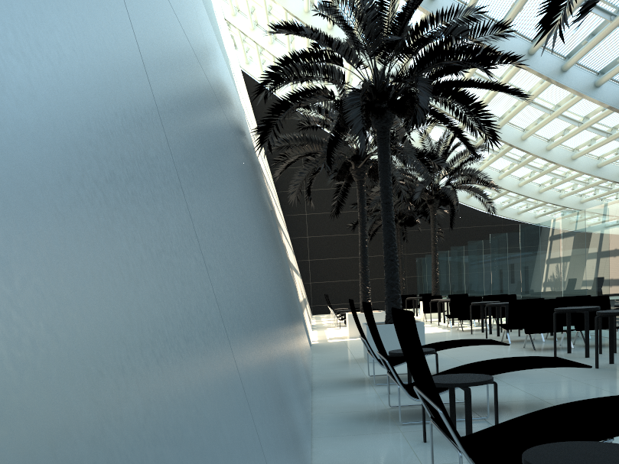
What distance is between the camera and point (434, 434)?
5.49 metres

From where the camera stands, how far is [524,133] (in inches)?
958

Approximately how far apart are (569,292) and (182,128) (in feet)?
41.5

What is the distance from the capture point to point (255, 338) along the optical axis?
3629mm

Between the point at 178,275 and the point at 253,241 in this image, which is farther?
the point at 253,241

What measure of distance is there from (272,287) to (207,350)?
4475 millimetres

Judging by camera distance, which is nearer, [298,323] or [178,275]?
[178,275]

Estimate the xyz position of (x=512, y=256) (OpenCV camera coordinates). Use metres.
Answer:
(5.87, 0.70, 19.48)

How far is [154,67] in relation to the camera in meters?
2.96

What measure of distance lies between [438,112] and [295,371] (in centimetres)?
795

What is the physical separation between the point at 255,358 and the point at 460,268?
23100 mm

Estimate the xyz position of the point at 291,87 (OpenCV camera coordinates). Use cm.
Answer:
(-88, -695, 3512)

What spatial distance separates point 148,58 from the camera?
113 inches

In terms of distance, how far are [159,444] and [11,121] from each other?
615 mm

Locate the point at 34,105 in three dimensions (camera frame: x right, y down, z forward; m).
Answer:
(-0.47, -0.21, 1.23)

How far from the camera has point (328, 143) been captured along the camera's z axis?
13859mm

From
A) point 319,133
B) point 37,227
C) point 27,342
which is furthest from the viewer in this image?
point 319,133

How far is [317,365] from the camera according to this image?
11380 millimetres

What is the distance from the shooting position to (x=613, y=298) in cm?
1289

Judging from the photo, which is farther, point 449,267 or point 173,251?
point 449,267

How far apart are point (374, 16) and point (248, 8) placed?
18306 millimetres

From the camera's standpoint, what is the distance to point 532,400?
682 cm

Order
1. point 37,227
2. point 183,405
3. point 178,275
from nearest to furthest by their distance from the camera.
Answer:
point 37,227 < point 183,405 < point 178,275
